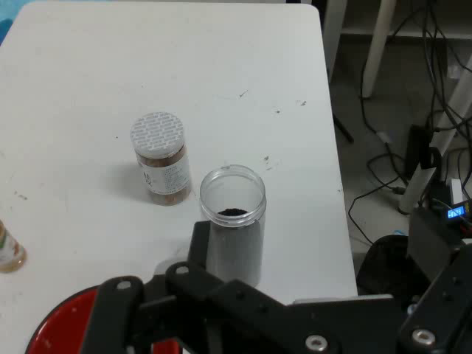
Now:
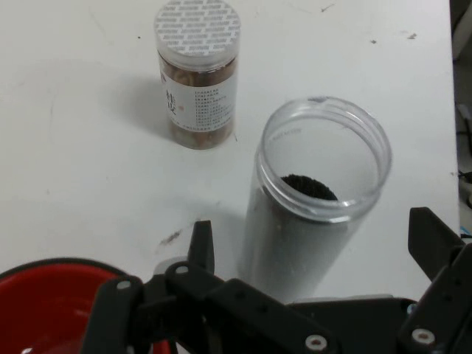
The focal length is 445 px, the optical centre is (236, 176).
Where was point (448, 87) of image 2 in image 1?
[331, 133]
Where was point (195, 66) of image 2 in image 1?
[159, 155]
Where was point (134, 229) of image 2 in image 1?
[137, 266]
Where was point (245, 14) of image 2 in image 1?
[188, 107]
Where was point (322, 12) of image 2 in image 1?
[240, 97]
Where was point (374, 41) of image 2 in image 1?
[278, 111]
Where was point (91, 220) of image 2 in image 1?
[107, 266]
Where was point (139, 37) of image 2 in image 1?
[116, 137]
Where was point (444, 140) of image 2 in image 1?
[331, 169]
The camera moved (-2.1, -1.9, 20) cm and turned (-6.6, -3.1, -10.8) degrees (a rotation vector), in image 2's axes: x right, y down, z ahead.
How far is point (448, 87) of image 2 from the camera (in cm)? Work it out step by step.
Same point in image 1: (331, 133)
Lens distortion: small
With the camera's turn undone = (331, 133) rotated by (6.6, 3.1, 10.8) degrees = (370, 101)
Disparity in x = 370 - 448 = -78 px
Pixels from centre = 370 - 236 = 134 px
Depth = (focal length * move right - pixels from centre * move ahead) / disparity = (445 * (-2.1) - 134 * 20) / (-78) = (-934.5 - 2680) / (-78) = -3614.5 / (-78) = 46.3 cm
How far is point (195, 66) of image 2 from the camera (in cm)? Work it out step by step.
Same point in image 1: (159, 155)
Lens distortion: small
With the camera's turn undone = (159, 155) rotated by (6.6, 3.1, 10.8) degrees = (193, 92)
Disparity in y = 92 - 66 = 26 px
Pixels from centre = 92 - 176 = -84 px
Depth = (focal length * move down - pixels from centre * move ahead) / disparity = (445 * (-1.9) - (-84) * 20) / 26 = (-845.5 - (-1680)) / 26 = 834.5 / 26 = 32.1 cm
